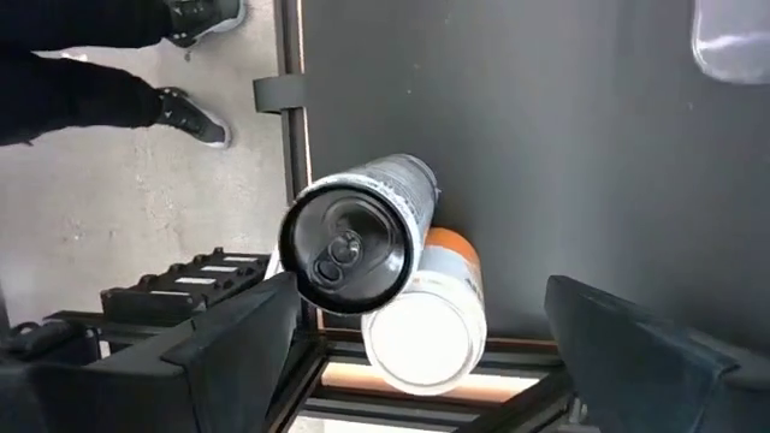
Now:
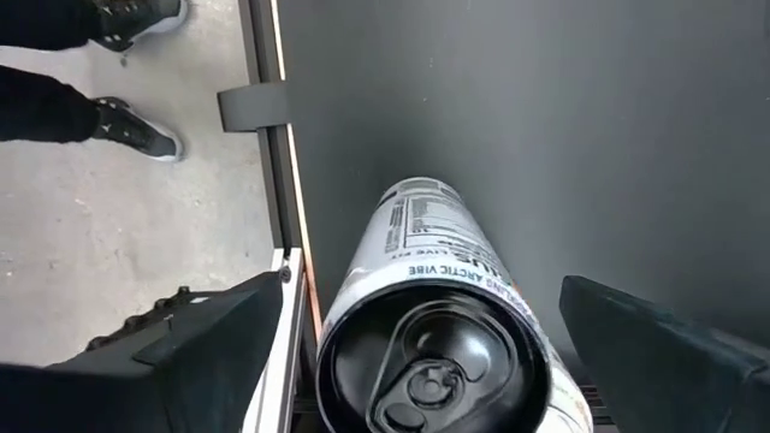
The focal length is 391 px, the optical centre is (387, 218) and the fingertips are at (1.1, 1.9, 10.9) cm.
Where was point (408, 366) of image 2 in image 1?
[334, 237]
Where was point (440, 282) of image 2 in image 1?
[355, 184]
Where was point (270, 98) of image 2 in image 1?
[292, 86]
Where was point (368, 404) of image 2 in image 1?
[309, 260]
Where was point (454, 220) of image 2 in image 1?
[394, 170]
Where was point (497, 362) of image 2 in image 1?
[384, 241]
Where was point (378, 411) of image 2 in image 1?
[314, 265]
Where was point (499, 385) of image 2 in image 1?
[385, 255]
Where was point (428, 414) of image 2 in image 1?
[344, 269]
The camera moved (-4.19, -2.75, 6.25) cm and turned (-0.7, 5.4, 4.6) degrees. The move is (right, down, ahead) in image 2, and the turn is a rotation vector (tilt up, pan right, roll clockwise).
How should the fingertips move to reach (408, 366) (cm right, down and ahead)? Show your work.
Match in image 1: (334, 237)
Lens distortion: small
With the camera's turn undone = (334, 237) rotated by (0.7, -5.4, -4.6) degrees = (298, 238)
Shift in y = 238 - 366 = -128 px
Pixels from centre = 238 - 218 = 20 px
Depth = (focal length × move down - pixels from centre × move ahead) / shift = (391 × (-2.75) - 20 × 6.25) / (-128) = (-1075.25 - 125) / (-128) = -1200.25 / (-128) = 9.4 cm
Right of the camera = (x - centre x) × depth / focal length = (408 - 387) × 9.4 / 391 = 0.5 cm
Down from the camera = (y - centre y) × depth / focal length = (366 - 218) × 9.4 / 391 = 3.6 cm
From the fingertips = (right, down, depth) - fingertips = (0.5, 3.6, 9.4) - (1.1, 1.9, 10.9) = (-0.6, 1.7, -1.5) cm
Between the fingers? maybe
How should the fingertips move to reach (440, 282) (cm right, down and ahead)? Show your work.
Match in image 1: (355, 184)
Lens distortion: small
With the camera's turn undone = (355, 184) rotated by (0.7, -5.4, -4.6) degrees = (315, 183)
Shift in x = 315 - 440 = -125 px
Pixels from centre = 315 - 387 = -72 px
Depth = (focal length × move right - pixels from centre × move ahead) / shift = (391 × (-4.19) - (-72) × 6.25) / (-125) = (-1638.29 - (-450)) / (-125) = -1188.29 / (-125) = 9.5 cm
Right of the camera = (x - centre x) × depth / focal length = (440 - 387) × 9.5 / 391 = 1.3 cm
Down from the camera = (y - centre y) × depth / focal length = (282 - 218) × 9.5 / 391 = 1.6 cm
From the fingertips = (right, down, depth) - fingertips = (1.3, 1.6, 9.5) - (1.1, 1.9, 10.9) = (0.2, -0.3, -1.4) cm
Between the fingers? yes
